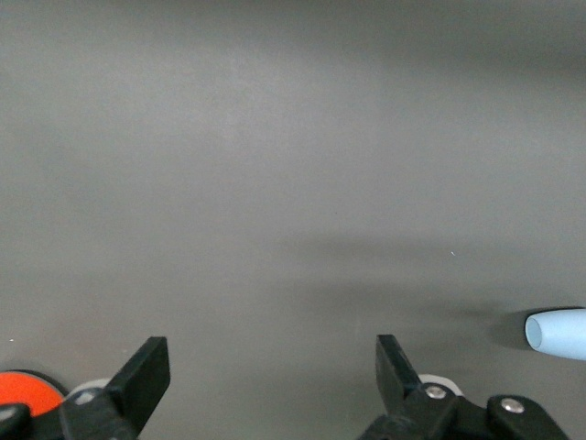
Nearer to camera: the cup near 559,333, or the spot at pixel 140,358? the spot at pixel 140,358
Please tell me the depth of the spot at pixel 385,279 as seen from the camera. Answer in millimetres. approximately 555 mm
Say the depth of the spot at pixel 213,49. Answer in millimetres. approximately 498 mm
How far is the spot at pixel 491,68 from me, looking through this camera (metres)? approximately 0.499 m
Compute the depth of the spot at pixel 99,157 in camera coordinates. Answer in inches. approximately 20.7 in
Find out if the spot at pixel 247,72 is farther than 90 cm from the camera no
